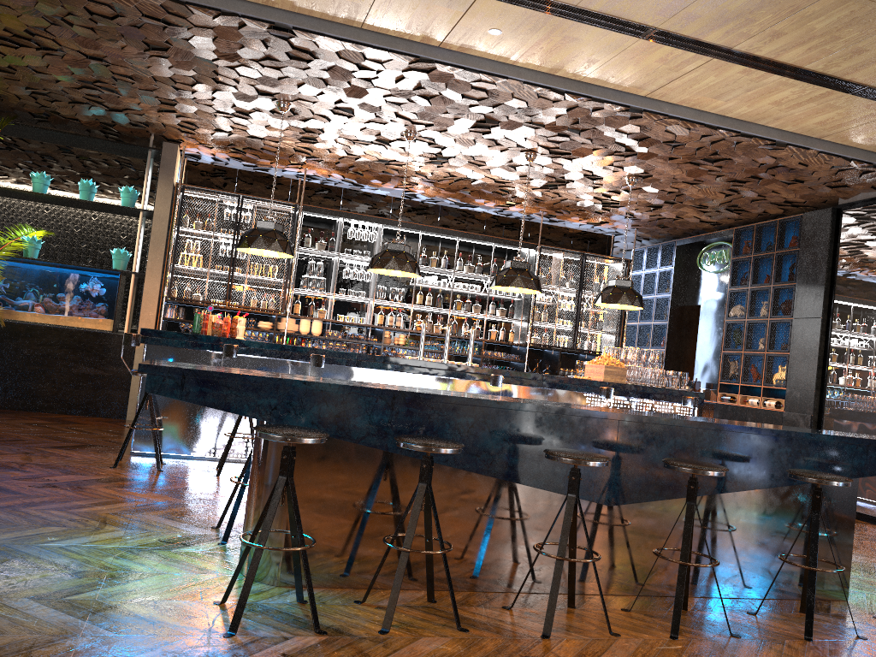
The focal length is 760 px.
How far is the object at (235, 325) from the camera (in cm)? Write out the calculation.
Endpoints: (237, 311), (233, 338)
True size ≈ 26.6 cm
Size in the image = sqrt((237 - 233)^2 + (338 - 311)^2) = 27 px
Distance from the camera = focal length * true size / size in the image = 760 * 26.6 / 27 = 748.7 cm
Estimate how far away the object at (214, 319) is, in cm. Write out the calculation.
Endpoints: (213, 306), (211, 335)
True size ≈ 29.1 cm
Size in the image = sqrt((213 - 211)^2 + (335 - 306)^2) = 29 px
Distance from the camera = focal length * true size / size in the image = 760 * 29.1 / 29 = 762.6 cm
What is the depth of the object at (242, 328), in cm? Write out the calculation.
Endpoints: (245, 313), (240, 339)
True size ≈ 25.4 cm
Size in the image = sqrt((245 - 240)^2 + (339 - 313)^2) = 26 px
Distance from the camera = focal length * true size / size in the image = 760 * 25.4 / 26 = 742.5 cm
